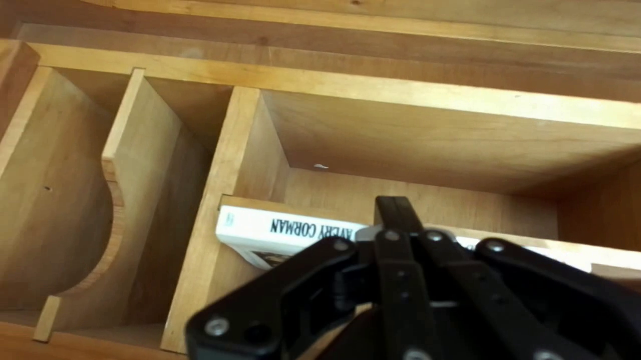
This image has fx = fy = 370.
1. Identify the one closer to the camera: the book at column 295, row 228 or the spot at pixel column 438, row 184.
the book at column 295, row 228
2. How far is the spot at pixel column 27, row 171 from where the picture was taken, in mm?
roughly 242 mm
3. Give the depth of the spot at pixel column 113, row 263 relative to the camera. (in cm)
roughly 23.7 cm
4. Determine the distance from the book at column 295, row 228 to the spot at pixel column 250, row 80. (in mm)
roughly 105 mm
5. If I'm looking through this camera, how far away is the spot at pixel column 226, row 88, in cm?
roughly 24.3 cm
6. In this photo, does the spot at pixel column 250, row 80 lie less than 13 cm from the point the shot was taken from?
nope
